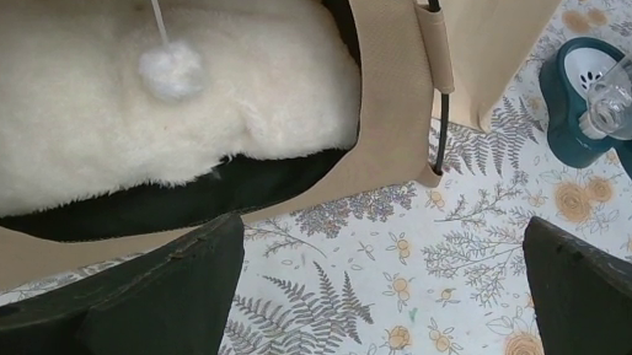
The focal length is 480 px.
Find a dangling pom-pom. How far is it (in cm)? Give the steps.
Position in the image: (172, 69)
Endpoints: (145, 83), (202, 61)
Apparent size = √((202 - 145)² + (83 - 61)²) = 61 px
Real size ≈ 3.8 cm
Depth = focal length × real size / apparent size = 480 × 3.8 / 61 = 29.9 cm
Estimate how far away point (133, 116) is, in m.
0.325
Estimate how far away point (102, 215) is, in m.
0.352
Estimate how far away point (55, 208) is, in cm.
32.9
